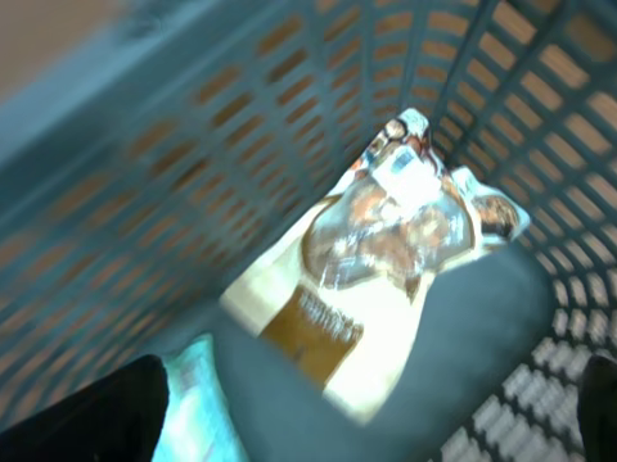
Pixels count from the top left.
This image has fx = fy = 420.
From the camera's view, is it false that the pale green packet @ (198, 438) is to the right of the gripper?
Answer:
yes
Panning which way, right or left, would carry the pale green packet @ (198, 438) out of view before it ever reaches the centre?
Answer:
right
